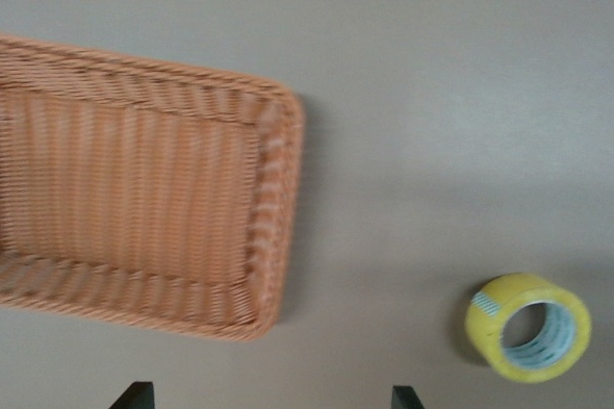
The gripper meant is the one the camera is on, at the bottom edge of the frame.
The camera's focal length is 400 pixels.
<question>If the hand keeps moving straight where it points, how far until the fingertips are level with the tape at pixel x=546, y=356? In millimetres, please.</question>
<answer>263</answer>
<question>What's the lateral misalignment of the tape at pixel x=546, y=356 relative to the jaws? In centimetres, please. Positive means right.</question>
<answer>27.8</answer>
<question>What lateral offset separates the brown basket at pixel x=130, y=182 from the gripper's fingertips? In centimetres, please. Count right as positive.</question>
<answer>-16.6</answer>
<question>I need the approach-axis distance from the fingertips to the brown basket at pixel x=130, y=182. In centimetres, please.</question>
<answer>26.7</answer>
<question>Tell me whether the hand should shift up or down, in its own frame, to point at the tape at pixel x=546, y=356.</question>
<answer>down</answer>
